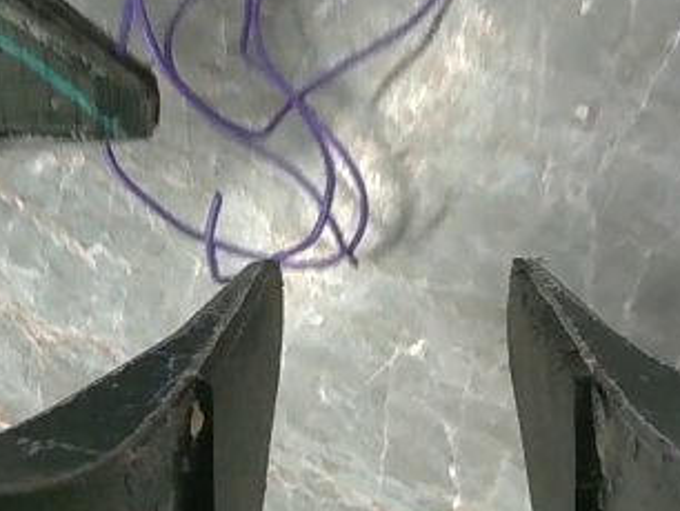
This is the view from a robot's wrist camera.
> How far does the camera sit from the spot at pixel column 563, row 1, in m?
Close to 0.206 m.
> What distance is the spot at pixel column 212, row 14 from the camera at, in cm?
I'd estimate 24.2 cm.
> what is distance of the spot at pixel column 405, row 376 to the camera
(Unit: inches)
I'd estimate 9.0 in.
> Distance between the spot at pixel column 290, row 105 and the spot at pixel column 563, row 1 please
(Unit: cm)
Looks like 7.7 cm.
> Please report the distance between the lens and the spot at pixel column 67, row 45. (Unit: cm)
Its depth is about 17.3 cm.
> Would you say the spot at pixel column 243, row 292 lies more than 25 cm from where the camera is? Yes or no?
no
